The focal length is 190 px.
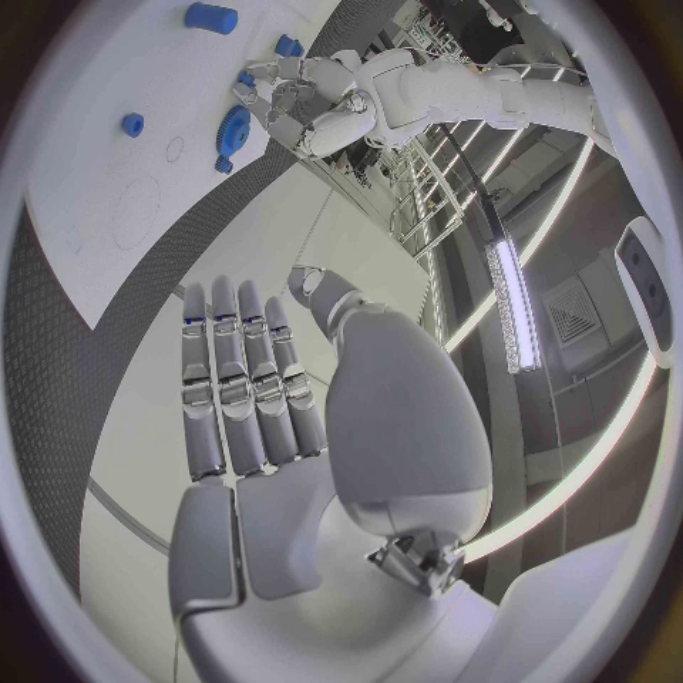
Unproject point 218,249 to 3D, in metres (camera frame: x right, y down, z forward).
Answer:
(-0.605, -0.378, 0.852)

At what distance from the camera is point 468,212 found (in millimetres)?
2366

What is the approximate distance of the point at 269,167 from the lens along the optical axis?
0.395 metres

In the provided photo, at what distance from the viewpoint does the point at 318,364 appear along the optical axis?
106.6cm

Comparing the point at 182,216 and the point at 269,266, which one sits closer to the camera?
the point at 182,216

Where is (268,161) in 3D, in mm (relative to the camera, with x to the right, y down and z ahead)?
(-157, -339, 363)

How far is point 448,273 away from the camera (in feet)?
8.925

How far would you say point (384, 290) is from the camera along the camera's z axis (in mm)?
1277

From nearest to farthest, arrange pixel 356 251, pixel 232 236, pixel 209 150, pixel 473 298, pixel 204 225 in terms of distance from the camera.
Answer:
pixel 209 150
pixel 204 225
pixel 232 236
pixel 356 251
pixel 473 298

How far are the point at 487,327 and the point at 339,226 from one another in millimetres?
2034

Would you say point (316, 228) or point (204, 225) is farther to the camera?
point (316, 228)

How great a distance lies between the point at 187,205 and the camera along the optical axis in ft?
0.630

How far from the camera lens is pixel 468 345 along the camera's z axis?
215.6 cm

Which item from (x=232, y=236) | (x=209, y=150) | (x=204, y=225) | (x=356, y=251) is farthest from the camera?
(x=356, y=251)

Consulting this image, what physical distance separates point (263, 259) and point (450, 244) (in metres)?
3.092

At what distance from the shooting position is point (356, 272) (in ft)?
3.938

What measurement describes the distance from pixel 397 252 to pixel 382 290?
307mm

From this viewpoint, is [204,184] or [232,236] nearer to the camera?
[204,184]

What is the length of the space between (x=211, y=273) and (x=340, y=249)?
2.510ft

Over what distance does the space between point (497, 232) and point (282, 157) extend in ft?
2.451

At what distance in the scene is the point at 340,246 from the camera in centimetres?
116.7

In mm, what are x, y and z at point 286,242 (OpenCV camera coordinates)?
(-273, -446, 1022)

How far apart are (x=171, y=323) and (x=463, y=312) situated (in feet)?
10.043
